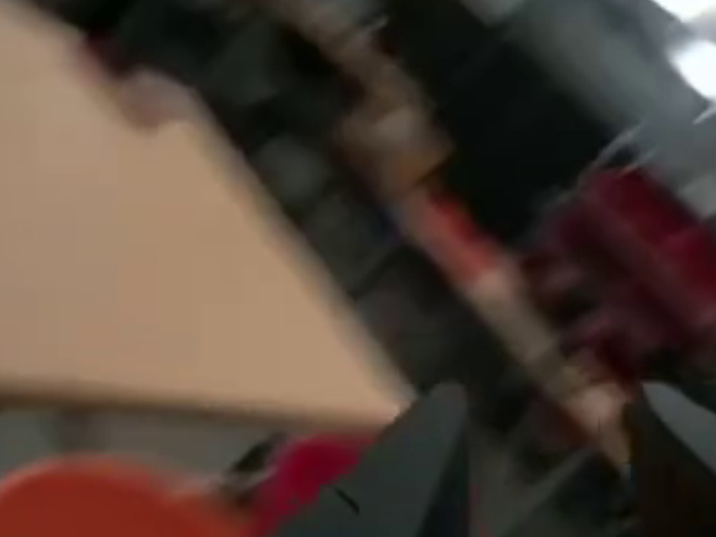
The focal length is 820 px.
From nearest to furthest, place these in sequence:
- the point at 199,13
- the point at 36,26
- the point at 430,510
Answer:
the point at 430,510, the point at 36,26, the point at 199,13

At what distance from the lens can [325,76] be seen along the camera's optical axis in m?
3.758

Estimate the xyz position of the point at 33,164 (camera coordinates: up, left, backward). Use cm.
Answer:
(10.7, 32.7, -89.7)

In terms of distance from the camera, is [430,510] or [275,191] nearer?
[430,510]

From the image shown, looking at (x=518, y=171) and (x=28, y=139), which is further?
(x=518, y=171)

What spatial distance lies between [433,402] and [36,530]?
425mm

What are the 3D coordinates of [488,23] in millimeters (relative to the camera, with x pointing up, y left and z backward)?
(1405, -759, -4626)

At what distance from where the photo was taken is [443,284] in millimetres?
3605

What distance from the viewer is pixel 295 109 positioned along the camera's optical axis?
148.15 inches

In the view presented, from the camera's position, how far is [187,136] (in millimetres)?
1372

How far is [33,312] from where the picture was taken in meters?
0.691

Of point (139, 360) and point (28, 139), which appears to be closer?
point (139, 360)

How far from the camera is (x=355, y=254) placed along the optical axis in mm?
3730

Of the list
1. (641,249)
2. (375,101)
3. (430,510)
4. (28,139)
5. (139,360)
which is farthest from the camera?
(641,249)

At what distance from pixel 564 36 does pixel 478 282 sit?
7.490ft

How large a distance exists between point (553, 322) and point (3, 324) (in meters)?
2.800

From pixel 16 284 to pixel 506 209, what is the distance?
13.240 ft

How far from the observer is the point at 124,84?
1.338 m

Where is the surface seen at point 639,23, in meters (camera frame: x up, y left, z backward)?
(1.447, -1.659, -4.615)

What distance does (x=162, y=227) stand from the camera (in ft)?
3.314

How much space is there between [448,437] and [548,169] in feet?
15.166

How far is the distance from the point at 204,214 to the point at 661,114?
4.030 meters

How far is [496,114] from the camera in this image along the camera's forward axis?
4.602 m
